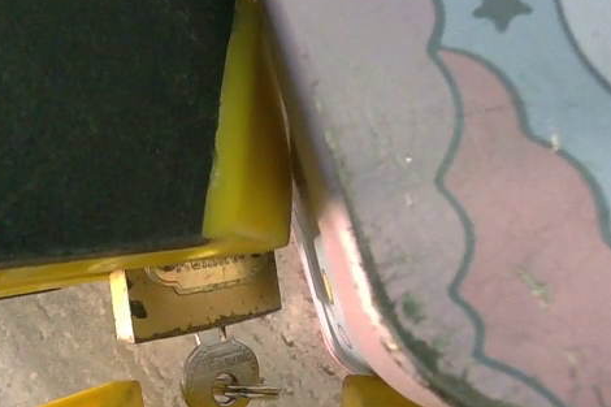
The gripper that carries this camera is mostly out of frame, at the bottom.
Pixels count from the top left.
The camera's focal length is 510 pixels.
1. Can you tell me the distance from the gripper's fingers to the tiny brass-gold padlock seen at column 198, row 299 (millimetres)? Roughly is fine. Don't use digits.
Twenty-four millimetres
